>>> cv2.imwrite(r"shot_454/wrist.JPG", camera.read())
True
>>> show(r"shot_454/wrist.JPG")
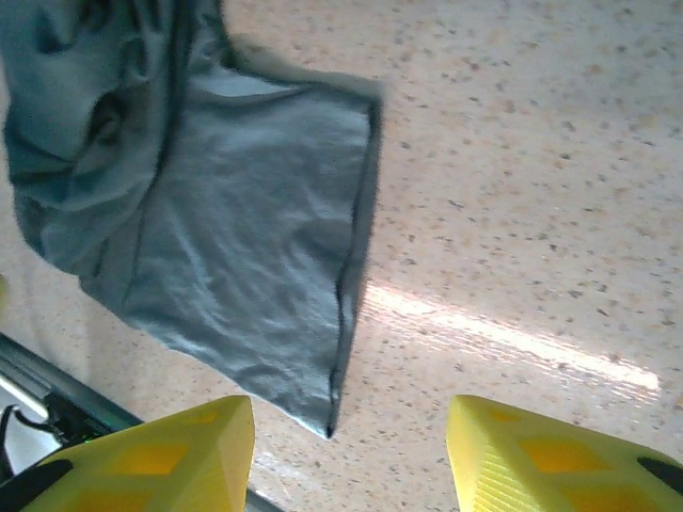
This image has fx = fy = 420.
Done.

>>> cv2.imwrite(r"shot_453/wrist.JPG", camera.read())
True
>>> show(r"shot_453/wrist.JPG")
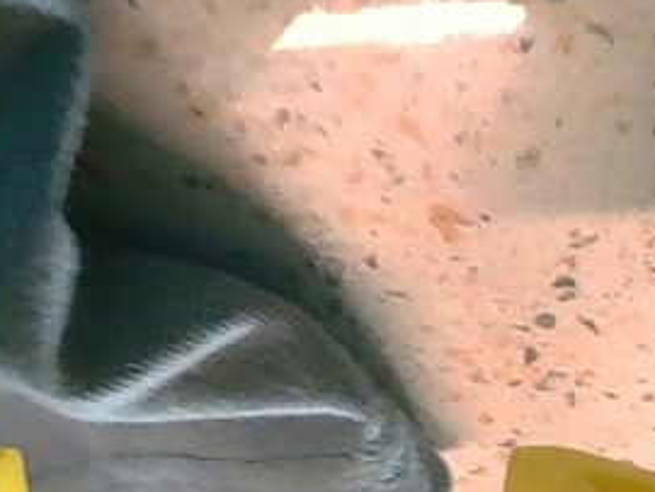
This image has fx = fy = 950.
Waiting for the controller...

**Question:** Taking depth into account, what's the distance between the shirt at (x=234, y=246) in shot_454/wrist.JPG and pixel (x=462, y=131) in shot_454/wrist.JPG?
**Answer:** 14.8 centimetres

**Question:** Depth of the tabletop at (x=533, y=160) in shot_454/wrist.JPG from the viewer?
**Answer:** 15.8 centimetres

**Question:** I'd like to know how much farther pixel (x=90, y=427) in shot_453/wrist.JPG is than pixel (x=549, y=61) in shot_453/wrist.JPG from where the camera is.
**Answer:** 4.5 centimetres

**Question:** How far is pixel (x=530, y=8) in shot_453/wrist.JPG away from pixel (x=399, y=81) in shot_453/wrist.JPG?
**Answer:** 1.6 centimetres

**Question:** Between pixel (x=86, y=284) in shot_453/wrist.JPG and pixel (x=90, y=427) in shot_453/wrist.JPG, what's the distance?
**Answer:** 3.8 centimetres

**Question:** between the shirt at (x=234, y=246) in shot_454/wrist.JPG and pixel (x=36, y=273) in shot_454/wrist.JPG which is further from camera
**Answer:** pixel (x=36, y=273) in shot_454/wrist.JPG

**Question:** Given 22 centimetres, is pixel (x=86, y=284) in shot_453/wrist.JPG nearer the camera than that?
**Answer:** yes

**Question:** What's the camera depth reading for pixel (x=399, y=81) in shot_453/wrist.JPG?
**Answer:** 10.1 centimetres

